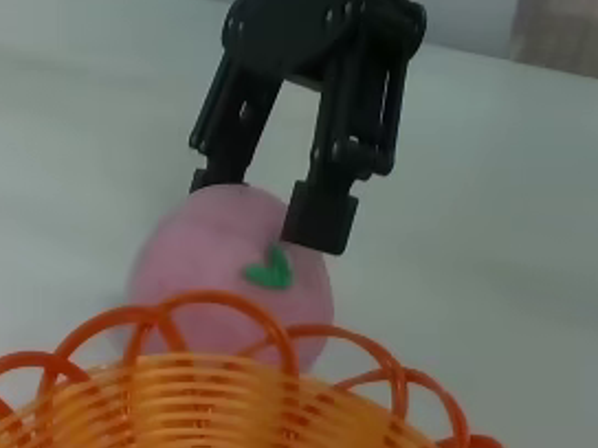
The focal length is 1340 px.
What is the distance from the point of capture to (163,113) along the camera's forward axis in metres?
0.647

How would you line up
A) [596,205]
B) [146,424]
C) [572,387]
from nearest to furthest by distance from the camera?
1. [146,424]
2. [572,387]
3. [596,205]

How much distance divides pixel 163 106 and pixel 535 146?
0.186 meters

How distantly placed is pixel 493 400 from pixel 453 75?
37.1cm

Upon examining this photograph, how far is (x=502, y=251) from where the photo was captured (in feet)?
1.795

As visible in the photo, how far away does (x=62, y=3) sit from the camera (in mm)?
807

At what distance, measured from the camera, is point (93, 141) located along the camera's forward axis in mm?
595

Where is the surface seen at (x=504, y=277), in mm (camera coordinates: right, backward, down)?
(79, -522, 21)

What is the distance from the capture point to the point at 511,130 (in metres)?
0.694

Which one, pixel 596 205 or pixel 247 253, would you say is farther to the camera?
pixel 596 205

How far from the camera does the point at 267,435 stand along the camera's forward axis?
341 millimetres

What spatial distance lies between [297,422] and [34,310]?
0.132 m

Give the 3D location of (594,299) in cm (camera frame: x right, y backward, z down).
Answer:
(11.1, -51.7, 2.9)

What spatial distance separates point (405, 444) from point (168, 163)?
10.68 inches

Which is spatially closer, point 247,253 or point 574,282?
point 247,253

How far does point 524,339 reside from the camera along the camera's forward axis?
1.566 feet

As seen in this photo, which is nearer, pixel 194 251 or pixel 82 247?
pixel 194 251

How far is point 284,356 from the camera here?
14.23 inches

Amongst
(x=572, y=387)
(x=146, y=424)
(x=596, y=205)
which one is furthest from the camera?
(x=596, y=205)

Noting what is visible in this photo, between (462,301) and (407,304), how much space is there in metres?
0.023

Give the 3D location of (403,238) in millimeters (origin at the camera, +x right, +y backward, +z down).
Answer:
(42, -545, 6)

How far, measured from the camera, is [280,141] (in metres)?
0.629

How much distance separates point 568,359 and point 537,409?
0.134 feet
